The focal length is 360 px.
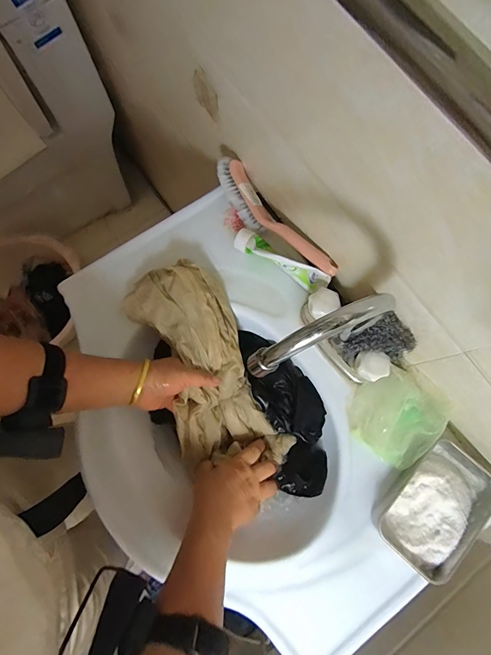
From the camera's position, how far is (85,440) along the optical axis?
0.459 metres

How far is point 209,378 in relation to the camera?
0.472m

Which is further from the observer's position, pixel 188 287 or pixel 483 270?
pixel 188 287

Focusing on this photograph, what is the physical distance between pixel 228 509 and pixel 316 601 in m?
0.168

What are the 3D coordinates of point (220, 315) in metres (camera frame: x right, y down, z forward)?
(-0.035, -0.017, 0.504)

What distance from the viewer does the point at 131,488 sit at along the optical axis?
1.585 feet

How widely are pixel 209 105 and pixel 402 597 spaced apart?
70.8 centimetres

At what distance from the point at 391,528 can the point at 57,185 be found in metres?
1.269

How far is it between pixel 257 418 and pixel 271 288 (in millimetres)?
194

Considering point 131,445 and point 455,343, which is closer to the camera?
point 455,343

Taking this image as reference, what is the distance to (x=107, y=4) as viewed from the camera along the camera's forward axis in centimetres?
82.4

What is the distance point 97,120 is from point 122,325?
758mm

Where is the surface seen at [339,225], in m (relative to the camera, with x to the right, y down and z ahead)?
(0.114, -0.124, 0.435)

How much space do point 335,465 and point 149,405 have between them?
0.267m

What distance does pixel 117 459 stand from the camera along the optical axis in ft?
1.578

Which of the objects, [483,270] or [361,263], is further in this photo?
[361,263]

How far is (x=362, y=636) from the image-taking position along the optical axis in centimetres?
43.0

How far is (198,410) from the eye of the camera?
48.8 cm

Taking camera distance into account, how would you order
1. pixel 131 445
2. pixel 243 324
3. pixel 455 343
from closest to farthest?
pixel 455 343, pixel 131 445, pixel 243 324

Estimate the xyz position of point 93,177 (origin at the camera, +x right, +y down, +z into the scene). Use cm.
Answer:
(-50.0, -49.5, 118.5)

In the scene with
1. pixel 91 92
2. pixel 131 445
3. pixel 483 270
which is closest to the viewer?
pixel 483 270

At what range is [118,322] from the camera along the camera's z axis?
540mm

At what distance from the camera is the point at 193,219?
0.553 meters
